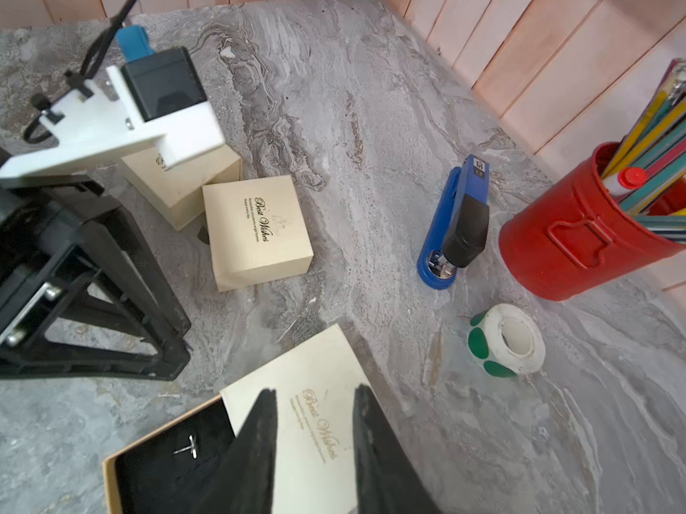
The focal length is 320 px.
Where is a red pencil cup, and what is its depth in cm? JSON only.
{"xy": [582, 234], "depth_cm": 26.2}
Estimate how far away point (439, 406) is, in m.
0.257
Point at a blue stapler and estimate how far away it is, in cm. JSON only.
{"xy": [456, 230], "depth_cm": 27.4}
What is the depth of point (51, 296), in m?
0.129
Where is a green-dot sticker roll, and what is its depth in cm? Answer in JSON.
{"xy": [507, 338], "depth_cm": 27.0}
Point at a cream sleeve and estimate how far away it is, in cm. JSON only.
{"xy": [314, 418], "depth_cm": 20.6}
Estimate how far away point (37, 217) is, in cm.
12.8
